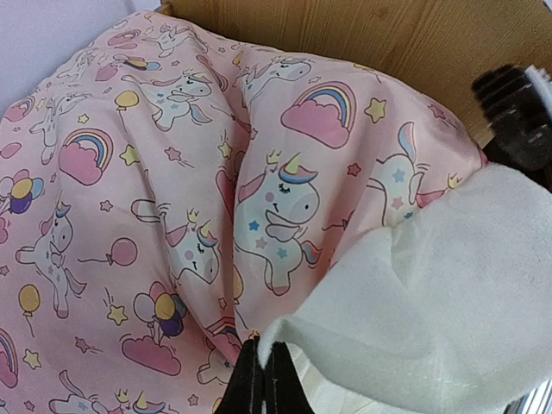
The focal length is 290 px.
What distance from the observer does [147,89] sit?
0.166m

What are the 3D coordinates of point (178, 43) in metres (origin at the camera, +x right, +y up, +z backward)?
(-0.072, 0.129, -0.209)

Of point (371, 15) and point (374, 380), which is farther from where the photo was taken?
point (371, 15)

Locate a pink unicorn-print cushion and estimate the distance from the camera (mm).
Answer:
(172,173), 141 mm

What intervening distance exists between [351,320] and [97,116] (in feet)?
0.537

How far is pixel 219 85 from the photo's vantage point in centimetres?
20.5

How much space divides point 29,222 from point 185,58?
0.156m

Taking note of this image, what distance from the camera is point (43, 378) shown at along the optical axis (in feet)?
0.328

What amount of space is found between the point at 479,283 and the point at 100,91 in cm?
22.1

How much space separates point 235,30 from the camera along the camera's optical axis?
267 millimetres

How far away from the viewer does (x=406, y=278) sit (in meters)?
0.088

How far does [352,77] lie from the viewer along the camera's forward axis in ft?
0.396

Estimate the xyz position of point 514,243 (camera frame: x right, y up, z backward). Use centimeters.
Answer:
(9.0, -1.5, -8.0)

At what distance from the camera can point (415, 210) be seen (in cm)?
10.3

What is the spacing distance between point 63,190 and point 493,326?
0.665 ft

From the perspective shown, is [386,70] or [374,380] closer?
[374,380]

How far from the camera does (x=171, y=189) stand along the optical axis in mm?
138
